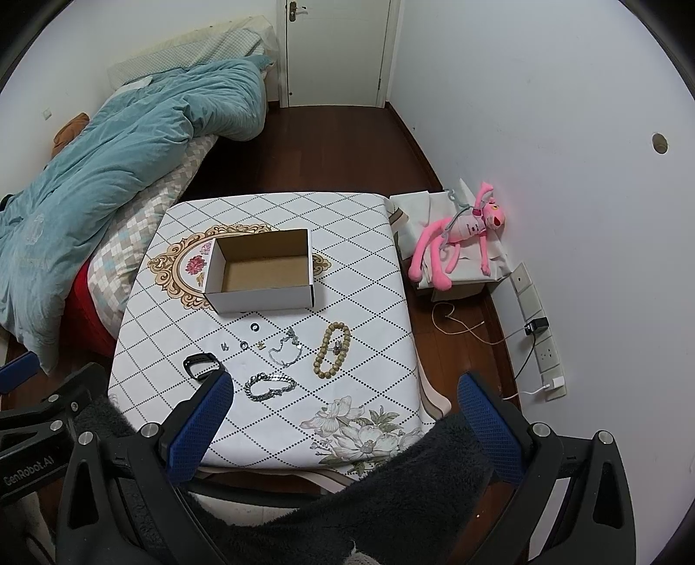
i need the depth for point (292, 284)
Reply in plain English.
Answer:
The camera is 47.5 cm from point (292, 284).
i need the depth for point (156, 327)
Reply in plain English.
Answer:
The camera is 41.2 cm from point (156, 327).
i need the depth for point (302, 169)
Reply in plain English.
Answer:
The camera is 138.0 cm from point (302, 169).
i need the depth for point (534, 313)
Reply in plain English.
Answer:
The camera is 67.6 cm from point (534, 313).
i need the depth for point (413, 143)
Reply in plain English.
Answer:
The camera is 154.6 cm from point (413, 143).
i need the depth for point (557, 417)
Reply in plain English.
Answer:
The camera is 53.2 cm from point (557, 417).
Tell me how far into the scene point (412, 80) sits, measured from the camera. Reply in plain English.
Answer:
About 132.6 cm from the camera.
Distance between point (302, 169) and point (412, 80) please
Reply in plain English.
Answer:
Approximately 100.8 cm.
